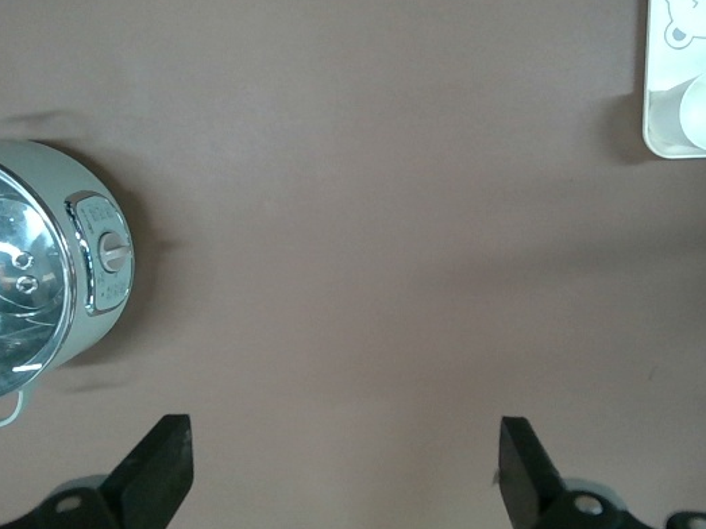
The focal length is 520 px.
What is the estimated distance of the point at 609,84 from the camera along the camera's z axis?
0.55 metres

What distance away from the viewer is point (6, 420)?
529 millimetres

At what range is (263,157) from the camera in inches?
22.97

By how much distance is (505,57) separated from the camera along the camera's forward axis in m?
0.55

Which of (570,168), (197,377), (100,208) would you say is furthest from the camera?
(197,377)

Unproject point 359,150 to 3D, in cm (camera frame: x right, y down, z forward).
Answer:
(0.8, -12.7, 57.7)

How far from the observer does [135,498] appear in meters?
0.12

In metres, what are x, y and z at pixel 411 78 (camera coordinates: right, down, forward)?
(0.063, -0.202, 0.559)

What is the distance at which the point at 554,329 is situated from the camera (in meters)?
0.61

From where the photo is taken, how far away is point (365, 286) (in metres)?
0.61

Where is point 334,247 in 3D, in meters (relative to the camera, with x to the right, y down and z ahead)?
(-0.021, -0.020, 0.601)

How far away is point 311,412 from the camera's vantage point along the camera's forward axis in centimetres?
64.4

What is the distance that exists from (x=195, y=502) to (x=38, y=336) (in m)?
0.29

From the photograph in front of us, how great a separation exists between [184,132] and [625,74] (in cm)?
48.9

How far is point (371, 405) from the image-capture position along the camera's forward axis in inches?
25.14

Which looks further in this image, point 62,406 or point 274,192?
point 62,406

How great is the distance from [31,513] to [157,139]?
53.5 centimetres

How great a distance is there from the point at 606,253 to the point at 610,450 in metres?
0.25

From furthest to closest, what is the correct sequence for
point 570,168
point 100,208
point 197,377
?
point 197,377, point 570,168, point 100,208

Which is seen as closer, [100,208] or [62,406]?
[100,208]

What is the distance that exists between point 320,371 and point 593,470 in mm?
363

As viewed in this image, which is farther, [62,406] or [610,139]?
[62,406]

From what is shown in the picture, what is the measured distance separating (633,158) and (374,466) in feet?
1.56
